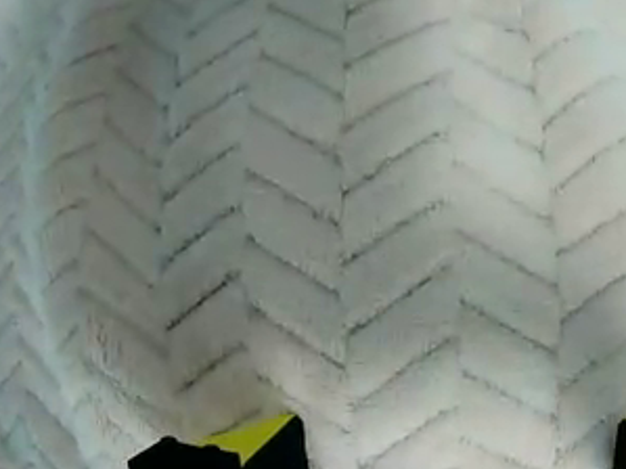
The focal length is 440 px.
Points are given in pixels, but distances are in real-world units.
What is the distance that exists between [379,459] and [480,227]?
0.060 meters

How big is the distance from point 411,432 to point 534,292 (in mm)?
44

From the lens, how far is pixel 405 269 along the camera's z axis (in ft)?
0.325

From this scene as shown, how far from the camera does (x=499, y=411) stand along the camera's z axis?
0.288 feet

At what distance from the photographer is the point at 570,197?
92 millimetres

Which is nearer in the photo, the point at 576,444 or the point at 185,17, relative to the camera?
the point at 576,444

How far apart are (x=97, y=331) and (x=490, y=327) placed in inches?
4.30

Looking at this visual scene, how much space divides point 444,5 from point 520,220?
0.065 meters

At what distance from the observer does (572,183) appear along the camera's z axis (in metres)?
0.092

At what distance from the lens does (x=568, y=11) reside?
100mm

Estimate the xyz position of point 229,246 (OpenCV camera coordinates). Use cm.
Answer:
(-2.2, 0.3, 11.1)

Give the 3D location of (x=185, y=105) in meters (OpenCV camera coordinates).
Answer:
(-0.040, -0.037, 0.123)

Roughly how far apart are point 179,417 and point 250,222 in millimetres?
54

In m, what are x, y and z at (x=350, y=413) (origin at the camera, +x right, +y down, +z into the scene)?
(0.007, 0.041, 0.096)

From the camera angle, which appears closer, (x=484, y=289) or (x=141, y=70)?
(x=484, y=289)

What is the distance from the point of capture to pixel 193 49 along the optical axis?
0.416 ft

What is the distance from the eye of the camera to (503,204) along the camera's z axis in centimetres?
9.6

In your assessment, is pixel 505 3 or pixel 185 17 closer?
pixel 505 3

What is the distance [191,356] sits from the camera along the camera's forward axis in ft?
0.359

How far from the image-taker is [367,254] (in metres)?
0.102

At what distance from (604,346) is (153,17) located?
6.68 inches

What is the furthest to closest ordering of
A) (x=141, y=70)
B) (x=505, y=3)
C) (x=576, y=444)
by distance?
(x=141, y=70)
(x=505, y=3)
(x=576, y=444)

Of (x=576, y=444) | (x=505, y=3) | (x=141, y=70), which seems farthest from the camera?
(x=141, y=70)
